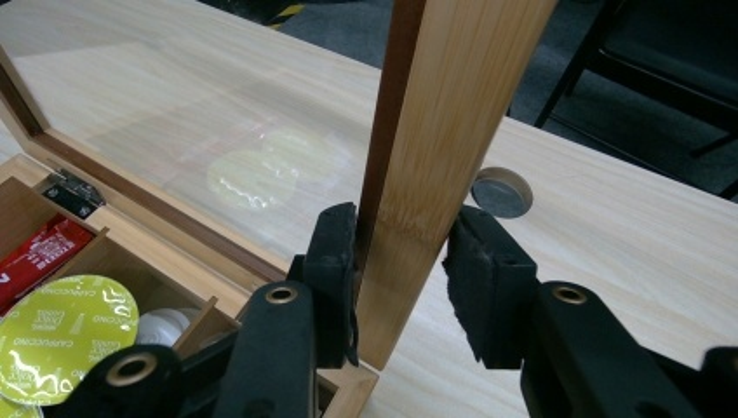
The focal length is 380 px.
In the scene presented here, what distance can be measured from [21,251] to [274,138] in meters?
0.18

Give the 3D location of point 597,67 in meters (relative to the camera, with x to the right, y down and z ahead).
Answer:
(0.514, -0.317, 0.841)

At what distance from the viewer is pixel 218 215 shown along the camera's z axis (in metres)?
0.28

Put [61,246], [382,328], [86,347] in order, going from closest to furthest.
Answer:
[382,328] < [86,347] < [61,246]

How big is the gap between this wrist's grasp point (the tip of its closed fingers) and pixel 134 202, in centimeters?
14.0

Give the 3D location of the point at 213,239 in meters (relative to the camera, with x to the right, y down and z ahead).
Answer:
(-0.070, 0.014, 0.171)

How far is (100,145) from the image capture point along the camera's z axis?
1.012ft

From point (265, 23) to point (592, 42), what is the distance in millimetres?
1153

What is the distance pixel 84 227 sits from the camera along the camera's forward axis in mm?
213

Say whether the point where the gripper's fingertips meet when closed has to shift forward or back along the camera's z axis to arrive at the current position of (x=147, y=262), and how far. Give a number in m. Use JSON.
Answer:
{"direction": "forward", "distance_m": 0.065}

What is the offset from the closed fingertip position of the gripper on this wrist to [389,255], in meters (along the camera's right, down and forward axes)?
(-0.004, 0.004, -0.025)

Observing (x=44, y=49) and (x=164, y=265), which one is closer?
(x=164, y=265)

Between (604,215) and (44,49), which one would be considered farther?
(44,49)

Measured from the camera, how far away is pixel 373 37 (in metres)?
1.45

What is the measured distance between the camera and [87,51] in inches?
14.62

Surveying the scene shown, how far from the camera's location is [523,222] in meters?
0.29

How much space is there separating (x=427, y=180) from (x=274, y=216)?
0.745 feet

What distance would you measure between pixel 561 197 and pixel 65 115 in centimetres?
42.3

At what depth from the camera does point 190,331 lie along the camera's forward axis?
16.1cm

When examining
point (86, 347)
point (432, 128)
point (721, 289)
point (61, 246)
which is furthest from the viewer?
point (721, 289)

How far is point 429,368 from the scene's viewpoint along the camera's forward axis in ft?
0.75

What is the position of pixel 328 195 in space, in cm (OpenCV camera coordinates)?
(-3.1, -1.0, 29.2)

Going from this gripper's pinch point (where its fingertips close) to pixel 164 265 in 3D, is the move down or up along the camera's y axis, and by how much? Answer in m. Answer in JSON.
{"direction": "down", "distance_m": 0.020}

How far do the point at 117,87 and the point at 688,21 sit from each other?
43.11 inches

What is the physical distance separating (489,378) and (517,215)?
12.7 cm

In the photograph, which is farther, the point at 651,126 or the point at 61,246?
the point at 651,126

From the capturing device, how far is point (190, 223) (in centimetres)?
17.4
